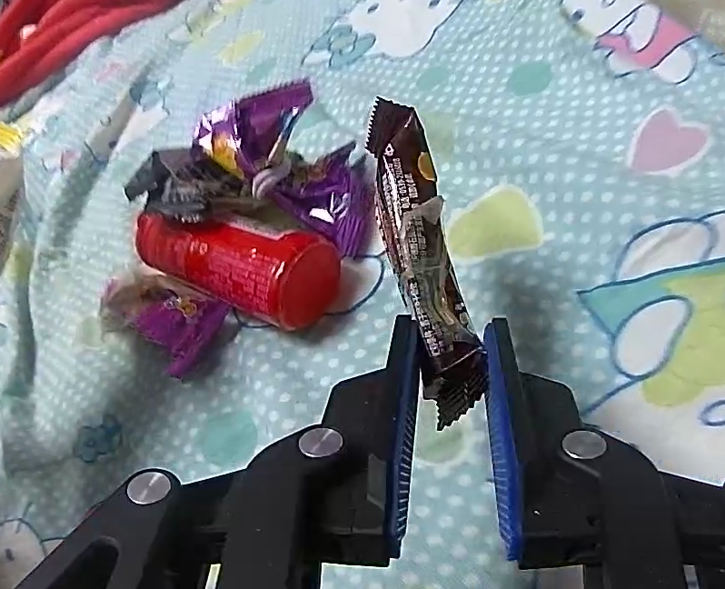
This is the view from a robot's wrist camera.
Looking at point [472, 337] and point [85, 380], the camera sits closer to point [472, 337].
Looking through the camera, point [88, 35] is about 465 mm away.
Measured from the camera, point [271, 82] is 300 mm away.
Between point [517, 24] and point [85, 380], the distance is 258 mm.
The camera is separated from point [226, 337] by 205 mm.
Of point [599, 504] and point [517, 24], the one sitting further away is point [517, 24].
